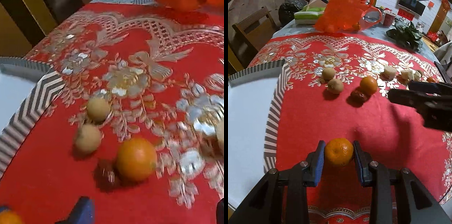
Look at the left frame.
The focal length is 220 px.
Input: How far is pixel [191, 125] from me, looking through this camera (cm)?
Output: 19.2 centimeters, roughly.
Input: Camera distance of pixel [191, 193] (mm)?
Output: About 155 millimeters.
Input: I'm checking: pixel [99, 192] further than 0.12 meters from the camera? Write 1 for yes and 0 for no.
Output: 1
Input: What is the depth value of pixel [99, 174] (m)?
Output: Its depth is about 0.198 meters.
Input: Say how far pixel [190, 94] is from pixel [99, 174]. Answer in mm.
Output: approx 120 millimeters
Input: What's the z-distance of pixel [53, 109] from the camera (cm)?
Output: Roughly 28.2 centimeters.
